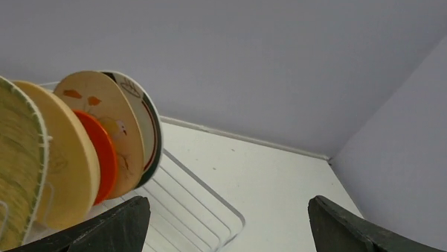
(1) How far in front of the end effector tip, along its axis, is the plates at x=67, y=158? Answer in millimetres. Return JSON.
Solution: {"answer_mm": 146}
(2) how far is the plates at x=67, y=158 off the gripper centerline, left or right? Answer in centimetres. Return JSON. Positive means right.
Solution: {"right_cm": -20.0}
